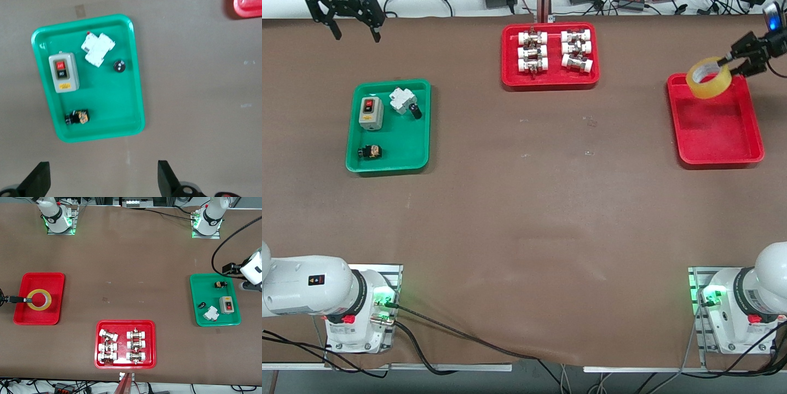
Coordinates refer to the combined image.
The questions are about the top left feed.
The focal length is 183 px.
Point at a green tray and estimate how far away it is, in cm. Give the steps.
Position in the image: (133, 102)
Edge pixels: (80, 20), (99, 139)
Apparent size = √((99 - 80)² + (139 - 20)²) = 121 px
True size ≈ 33.2 cm
Depth = focal length · true size / apparent size = 183 · 33.2 / 121 = 50.2 cm
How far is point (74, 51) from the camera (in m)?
0.495
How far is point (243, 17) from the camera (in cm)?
46.4
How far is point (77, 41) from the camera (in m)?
0.487
